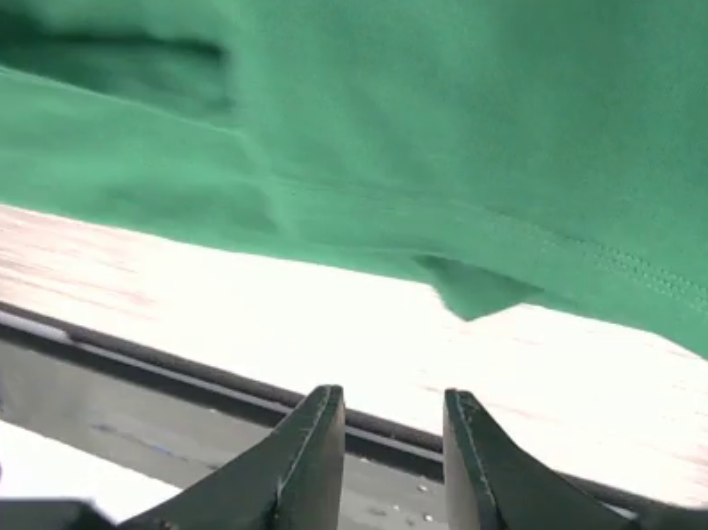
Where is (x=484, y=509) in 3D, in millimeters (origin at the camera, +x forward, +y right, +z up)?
(76, 15, -28)

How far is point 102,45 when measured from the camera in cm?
23.7

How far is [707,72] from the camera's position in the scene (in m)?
0.140

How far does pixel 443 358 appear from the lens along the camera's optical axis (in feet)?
0.922

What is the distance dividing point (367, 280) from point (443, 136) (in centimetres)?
9.7

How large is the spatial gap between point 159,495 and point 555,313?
366 millimetres

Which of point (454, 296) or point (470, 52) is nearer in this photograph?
point (470, 52)

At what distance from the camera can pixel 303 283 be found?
0.949ft

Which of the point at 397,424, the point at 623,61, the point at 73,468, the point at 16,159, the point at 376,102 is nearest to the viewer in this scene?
the point at 623,61

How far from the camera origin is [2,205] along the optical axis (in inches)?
13.72

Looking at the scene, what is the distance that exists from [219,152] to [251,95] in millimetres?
45

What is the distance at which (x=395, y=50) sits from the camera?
0.175 m

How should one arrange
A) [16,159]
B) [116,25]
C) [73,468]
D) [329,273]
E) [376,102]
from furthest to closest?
[73,468] > [16,159] > [329,273] > [116,25] > [376,102]

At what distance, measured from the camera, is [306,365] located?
1.073ft

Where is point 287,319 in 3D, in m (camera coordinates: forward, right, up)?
(0.310, -0.029, -0.024)

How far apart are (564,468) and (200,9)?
0.228 m

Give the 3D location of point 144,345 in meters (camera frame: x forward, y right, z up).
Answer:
(0.385, -0.113, -0.044)

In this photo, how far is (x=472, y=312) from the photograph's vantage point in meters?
0.234

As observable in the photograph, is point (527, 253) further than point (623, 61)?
Yes

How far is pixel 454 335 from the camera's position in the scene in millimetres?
269

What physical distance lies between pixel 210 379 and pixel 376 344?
4.88 inches

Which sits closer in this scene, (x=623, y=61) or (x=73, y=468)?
(x=623, y=61)

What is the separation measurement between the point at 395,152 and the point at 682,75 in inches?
3.06
